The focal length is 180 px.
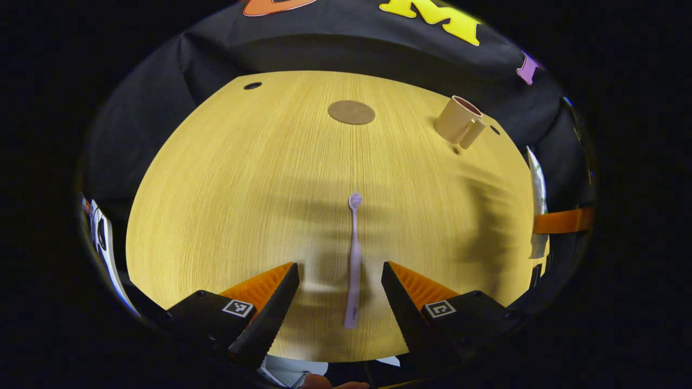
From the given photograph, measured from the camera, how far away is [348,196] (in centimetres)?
19.3

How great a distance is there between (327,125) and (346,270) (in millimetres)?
231

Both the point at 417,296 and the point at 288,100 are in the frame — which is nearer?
the point at 417,296

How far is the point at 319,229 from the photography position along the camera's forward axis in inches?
6.74

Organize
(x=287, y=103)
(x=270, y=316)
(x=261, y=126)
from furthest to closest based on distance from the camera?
(x=287, y=103) > (x=261, y=126) > (x=270, y=316)

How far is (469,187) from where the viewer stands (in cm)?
23.0

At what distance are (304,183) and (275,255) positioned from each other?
0.10m

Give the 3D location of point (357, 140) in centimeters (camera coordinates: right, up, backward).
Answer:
(1.7, 9.2, -23.8)

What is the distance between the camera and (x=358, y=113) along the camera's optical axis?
0.27 m

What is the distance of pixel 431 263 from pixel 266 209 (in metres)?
0.20

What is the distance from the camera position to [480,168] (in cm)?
26.0

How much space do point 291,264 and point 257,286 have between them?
1.81 inches

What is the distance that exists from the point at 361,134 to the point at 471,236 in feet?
0.79

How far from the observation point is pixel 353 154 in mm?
223

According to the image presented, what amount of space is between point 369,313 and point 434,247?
113 millimetres

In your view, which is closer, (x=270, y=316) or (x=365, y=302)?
(x=270, y=316)

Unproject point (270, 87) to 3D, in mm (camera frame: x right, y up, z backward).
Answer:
(-184, 301, -307)

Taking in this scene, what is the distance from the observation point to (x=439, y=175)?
23.0cm

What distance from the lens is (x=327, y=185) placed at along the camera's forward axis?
19.6 cm

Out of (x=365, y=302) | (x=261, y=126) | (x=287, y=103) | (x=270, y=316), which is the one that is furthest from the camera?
(x=287, y=103)

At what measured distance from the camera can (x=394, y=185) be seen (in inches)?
8.23

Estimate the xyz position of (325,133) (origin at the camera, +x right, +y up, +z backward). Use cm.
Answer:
(-3.0, 10.7, -23.8)

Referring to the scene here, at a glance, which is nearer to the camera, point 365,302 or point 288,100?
point 365,302
